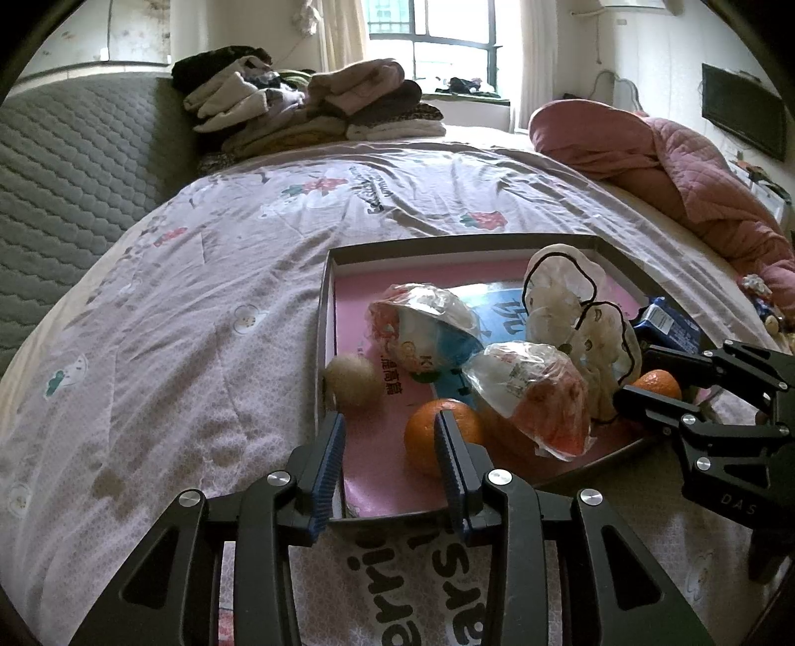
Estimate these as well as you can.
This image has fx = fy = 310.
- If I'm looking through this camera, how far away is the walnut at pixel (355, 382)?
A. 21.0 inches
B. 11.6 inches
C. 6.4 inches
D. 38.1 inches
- C
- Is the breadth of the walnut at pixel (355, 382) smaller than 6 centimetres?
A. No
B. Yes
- B
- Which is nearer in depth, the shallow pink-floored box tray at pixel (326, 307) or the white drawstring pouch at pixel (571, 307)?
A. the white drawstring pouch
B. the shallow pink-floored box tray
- A
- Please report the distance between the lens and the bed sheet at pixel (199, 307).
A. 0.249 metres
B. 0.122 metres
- A
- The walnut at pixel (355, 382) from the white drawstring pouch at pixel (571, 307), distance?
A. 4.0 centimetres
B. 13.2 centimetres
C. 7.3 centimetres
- B
